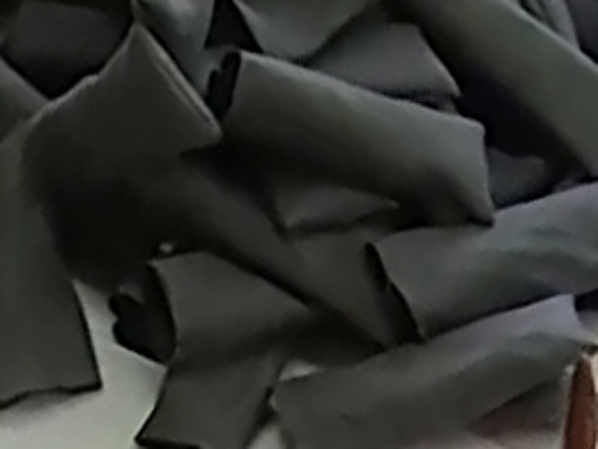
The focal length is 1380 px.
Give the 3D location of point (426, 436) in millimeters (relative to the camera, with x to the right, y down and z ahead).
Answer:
(43, 72, 468)

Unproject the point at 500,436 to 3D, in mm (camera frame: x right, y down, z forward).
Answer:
(69, 73, 473)

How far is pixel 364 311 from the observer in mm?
485

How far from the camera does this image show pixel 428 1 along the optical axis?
0.531 metres

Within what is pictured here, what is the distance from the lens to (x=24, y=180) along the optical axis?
53.0cm

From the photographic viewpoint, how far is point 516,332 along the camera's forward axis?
1.500 ft

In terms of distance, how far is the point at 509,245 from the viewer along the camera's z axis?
489 mm

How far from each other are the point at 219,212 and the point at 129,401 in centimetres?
7.9

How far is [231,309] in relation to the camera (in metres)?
0.480

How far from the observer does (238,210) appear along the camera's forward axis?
48.1cm

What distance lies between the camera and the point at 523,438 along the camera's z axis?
0.472 meters

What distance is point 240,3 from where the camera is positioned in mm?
496

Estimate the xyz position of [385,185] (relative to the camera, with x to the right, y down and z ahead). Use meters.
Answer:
(0.030, -0.014, 0.487)
